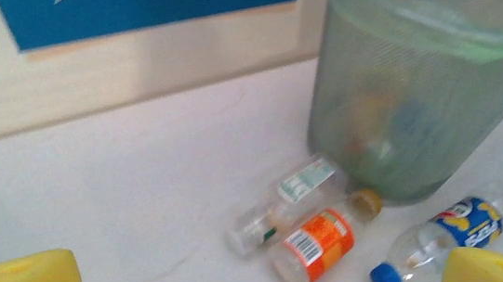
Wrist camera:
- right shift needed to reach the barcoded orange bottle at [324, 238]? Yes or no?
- yes
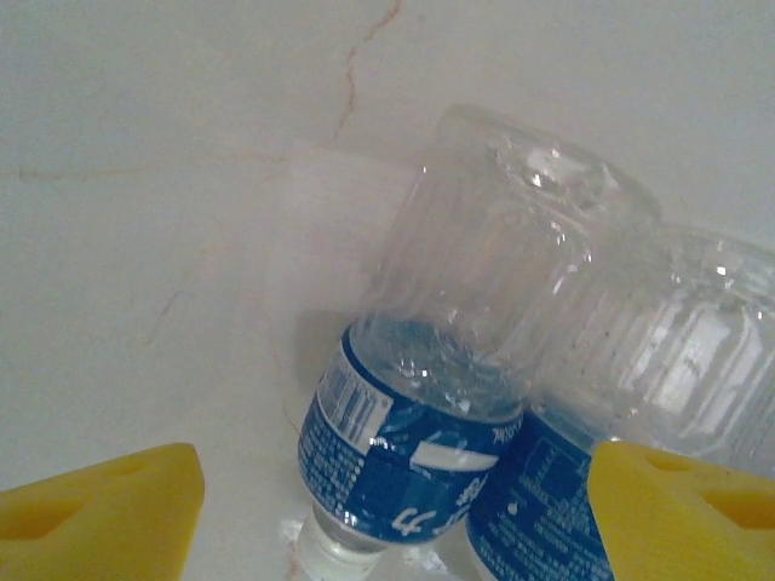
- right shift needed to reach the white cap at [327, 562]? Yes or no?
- no
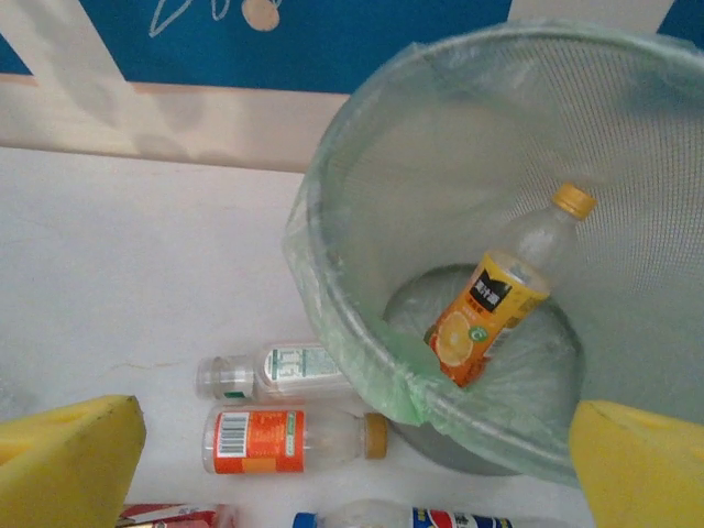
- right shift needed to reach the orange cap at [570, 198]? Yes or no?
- yes
